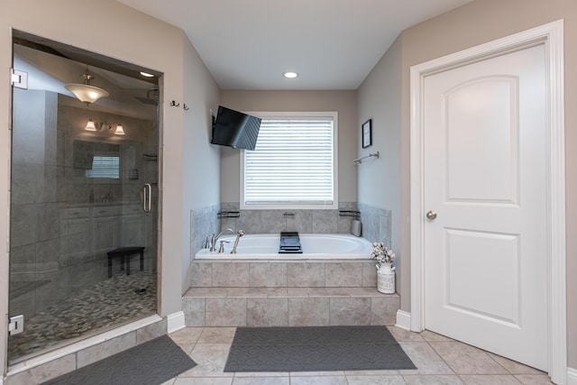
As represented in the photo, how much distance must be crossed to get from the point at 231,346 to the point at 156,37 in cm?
237

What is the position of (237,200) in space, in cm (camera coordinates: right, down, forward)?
(-67, 11, 341)

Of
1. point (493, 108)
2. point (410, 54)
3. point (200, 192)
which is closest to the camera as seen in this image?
point (493, 108)

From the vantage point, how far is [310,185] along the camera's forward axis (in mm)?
3463

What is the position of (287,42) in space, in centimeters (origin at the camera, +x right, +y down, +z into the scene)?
(-1, -132, 227)

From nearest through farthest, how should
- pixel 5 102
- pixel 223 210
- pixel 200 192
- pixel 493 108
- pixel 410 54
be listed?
pixel 5 102 → pixel 493 108 → pixel 410 54 → pixel 200 192 → pixel 223 210

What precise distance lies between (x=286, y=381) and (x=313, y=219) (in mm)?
2067

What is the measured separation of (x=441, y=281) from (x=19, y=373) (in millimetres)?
2719

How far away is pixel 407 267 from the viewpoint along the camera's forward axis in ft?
6.76

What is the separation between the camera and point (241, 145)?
3.14 meters

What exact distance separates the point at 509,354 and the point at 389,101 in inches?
81.4

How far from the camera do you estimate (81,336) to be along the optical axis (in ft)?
5.62

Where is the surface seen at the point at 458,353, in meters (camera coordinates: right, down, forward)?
(1.16, 1.10, 1.76)

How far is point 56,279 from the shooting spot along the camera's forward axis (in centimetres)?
197

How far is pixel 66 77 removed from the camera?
181 cm

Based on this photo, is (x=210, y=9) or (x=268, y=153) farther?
(x=268, y=153)

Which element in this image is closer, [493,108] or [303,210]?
[493,108]

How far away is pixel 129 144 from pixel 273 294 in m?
1.76

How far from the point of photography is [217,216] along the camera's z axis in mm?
3227

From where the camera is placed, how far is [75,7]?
1.64m

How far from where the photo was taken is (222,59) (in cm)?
258

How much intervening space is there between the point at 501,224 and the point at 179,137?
7.90 feet
